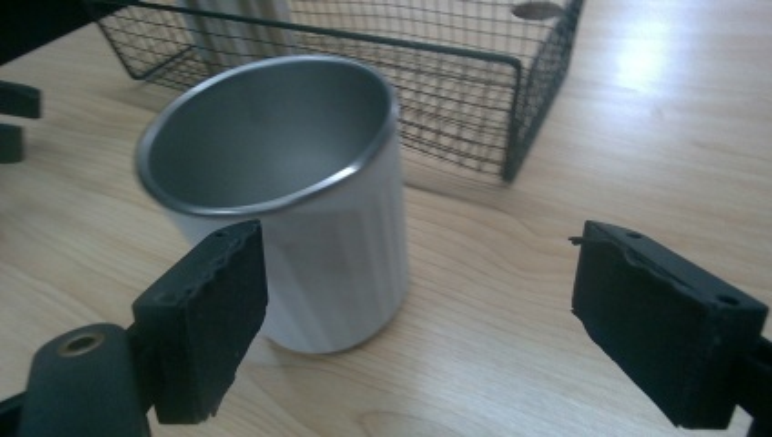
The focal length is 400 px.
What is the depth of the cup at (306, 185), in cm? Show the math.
Real size ≈ 12.0 cm
Edge pixels: (218, 77), (401, 301)
Size in the image = √((401 - 218)² + (301 - 77)²) = 289 px
Depth = focal length × real size / size in the image = 400 × 12.0 / 289 = 16.6 cm
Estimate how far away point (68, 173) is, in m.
0.30
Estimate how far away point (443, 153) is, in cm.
26.5
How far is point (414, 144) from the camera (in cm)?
27.4
